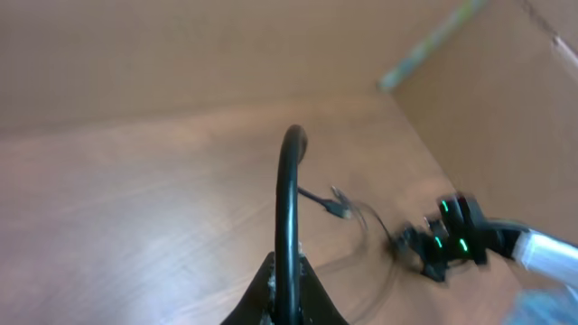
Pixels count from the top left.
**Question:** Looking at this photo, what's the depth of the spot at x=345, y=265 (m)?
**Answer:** The spot at x=345, y=265 sits about 0.655 meters away.

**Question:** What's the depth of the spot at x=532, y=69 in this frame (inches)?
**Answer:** Depth: 30.4 inches.

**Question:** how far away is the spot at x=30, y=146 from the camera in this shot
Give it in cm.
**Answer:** About 48.6 centimeters.

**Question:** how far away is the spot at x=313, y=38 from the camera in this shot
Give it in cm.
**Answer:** Close to 65.0 centimeters.

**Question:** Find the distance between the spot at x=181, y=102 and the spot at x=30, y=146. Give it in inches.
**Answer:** Straight line: 10.4 inches.

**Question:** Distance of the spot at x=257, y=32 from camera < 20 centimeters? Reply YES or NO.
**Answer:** NO

